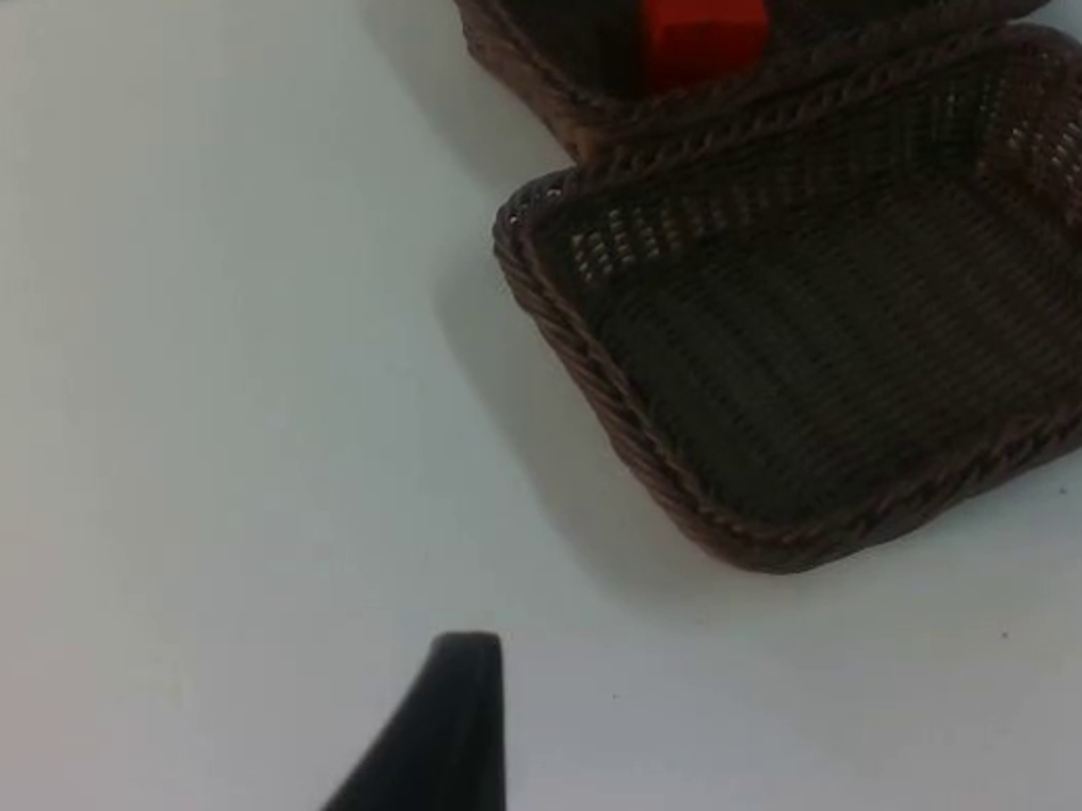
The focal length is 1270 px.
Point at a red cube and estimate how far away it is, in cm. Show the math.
Location: (703, 11)
Edge pixels: (645, 22), (768, 13)
Size in the image = √((768 - 645)² + (22 - 13)²) = 123 px
True size ≈ 5.5 cm
Distance = focal length × true size / size in the image = 1270 × 5.5 / 123 = 56.8 cm
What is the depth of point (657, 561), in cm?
47.8
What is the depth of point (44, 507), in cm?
48.1
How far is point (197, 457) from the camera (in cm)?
49.8
